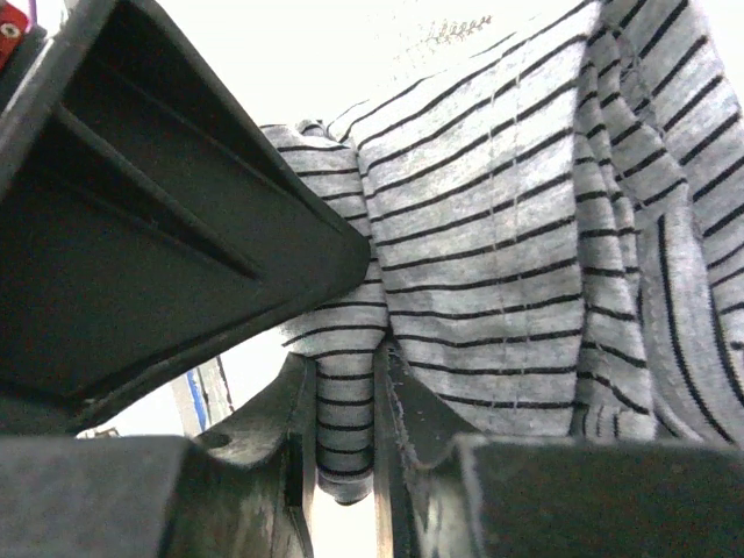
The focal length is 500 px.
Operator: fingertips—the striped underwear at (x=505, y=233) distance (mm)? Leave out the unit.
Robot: 61
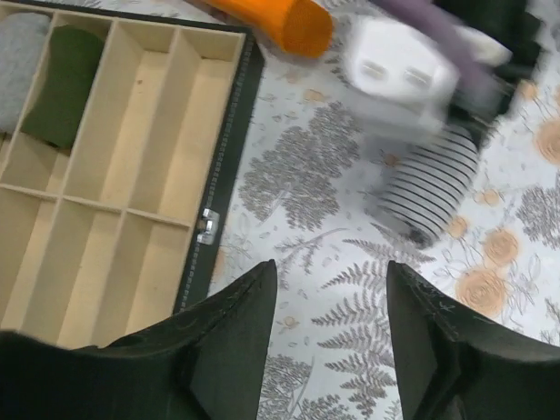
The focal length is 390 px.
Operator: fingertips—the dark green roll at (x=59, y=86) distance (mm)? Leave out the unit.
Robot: 319
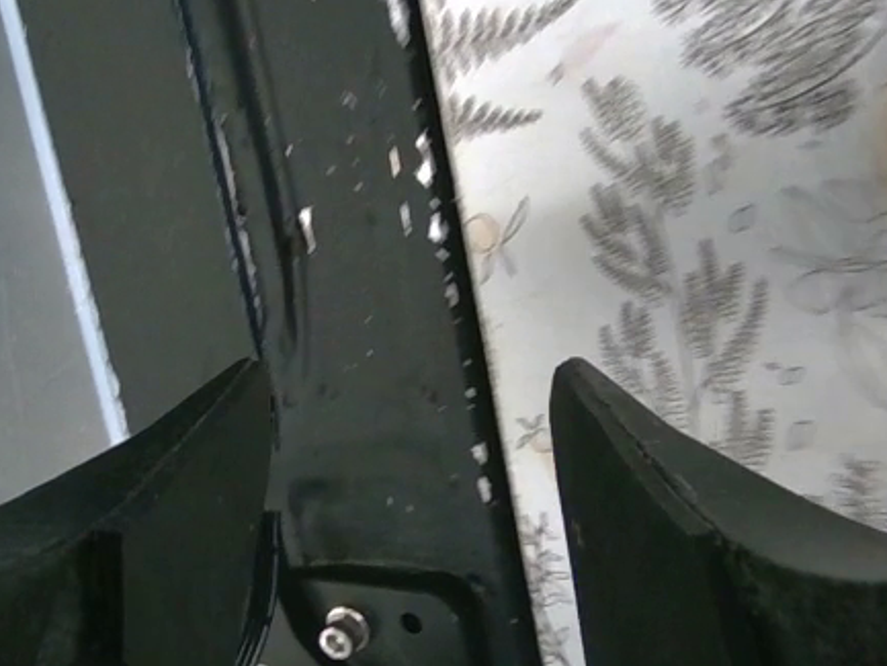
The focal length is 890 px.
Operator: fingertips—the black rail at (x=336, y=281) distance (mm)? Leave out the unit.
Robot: 82
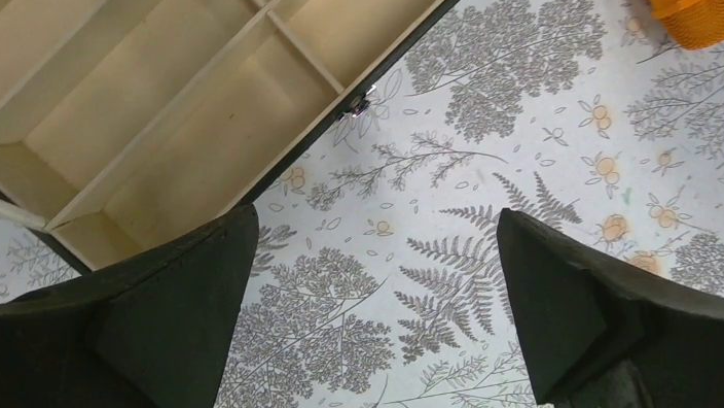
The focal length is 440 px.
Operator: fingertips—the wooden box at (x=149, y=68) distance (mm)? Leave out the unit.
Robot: 195
